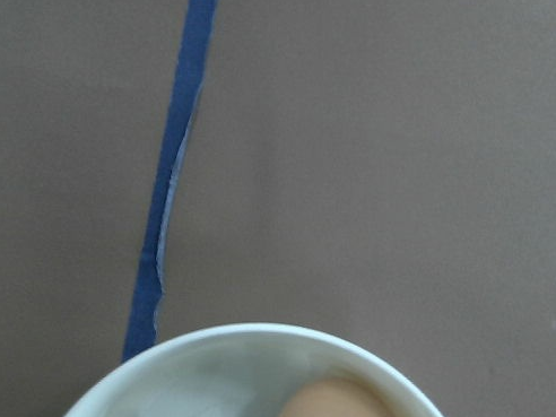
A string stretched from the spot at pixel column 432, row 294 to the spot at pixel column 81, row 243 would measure 12.1 centimetres.
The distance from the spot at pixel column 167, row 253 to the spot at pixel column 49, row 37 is 8.4 centimetres.
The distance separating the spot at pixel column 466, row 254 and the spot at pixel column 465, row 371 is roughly 4.0 centimetres.
